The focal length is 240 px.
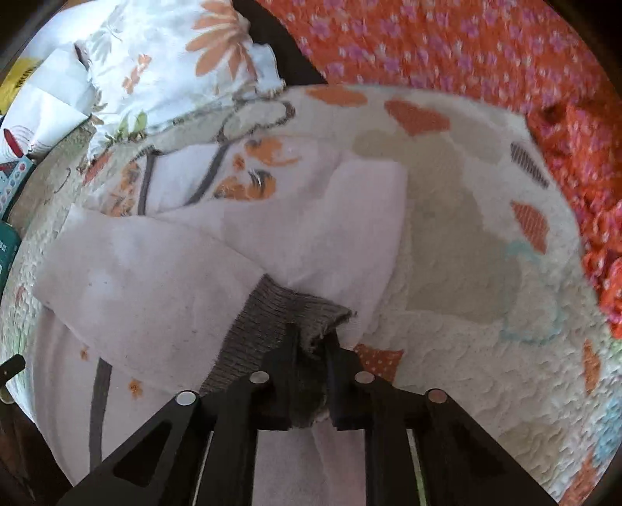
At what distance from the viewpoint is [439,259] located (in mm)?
155

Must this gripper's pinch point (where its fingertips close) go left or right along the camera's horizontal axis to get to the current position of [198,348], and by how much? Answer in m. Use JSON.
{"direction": "left", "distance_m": 0.068}

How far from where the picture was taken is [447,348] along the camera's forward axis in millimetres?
127

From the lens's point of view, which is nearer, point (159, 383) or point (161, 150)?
point (159, 383)

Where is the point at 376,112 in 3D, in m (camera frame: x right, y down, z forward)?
(0.085, -0.190, 0.240)

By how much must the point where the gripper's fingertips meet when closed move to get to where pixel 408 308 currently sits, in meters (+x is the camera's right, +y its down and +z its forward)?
(0.063, -0.010, 0.013)

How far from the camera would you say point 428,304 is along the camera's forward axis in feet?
0.47

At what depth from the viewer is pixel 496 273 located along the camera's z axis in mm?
145

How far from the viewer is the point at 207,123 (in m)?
0.28

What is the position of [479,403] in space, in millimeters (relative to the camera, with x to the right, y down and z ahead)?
(111, 88, 106)

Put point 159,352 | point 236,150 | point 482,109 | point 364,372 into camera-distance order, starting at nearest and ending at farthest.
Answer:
1. point 364,372
2. point 159,352
3. point 236,150
4. point 482,109

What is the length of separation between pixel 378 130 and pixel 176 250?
0.23 m

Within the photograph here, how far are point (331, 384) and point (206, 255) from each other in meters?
0.12

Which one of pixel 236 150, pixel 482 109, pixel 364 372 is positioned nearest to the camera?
pixel 364 372

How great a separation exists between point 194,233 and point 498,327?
23.4 cm

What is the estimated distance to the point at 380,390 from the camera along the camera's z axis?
0.07 meters

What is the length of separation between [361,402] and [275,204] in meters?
0.15

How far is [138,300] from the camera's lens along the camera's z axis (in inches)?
5.82

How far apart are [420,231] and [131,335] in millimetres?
231

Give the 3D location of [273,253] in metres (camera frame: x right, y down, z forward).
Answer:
(-0.023, -0.009, 0.157)

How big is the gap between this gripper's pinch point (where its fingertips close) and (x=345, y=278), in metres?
0.04

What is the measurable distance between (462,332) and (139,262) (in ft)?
0.80

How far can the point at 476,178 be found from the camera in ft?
0.60

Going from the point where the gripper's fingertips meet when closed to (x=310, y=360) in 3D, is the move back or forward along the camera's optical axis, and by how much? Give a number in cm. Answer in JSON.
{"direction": "back", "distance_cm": 2.3}

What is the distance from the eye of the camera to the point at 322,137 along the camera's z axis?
222 millimetres

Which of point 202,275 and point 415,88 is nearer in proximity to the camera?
point 202,275

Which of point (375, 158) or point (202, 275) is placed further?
point (375, 158)
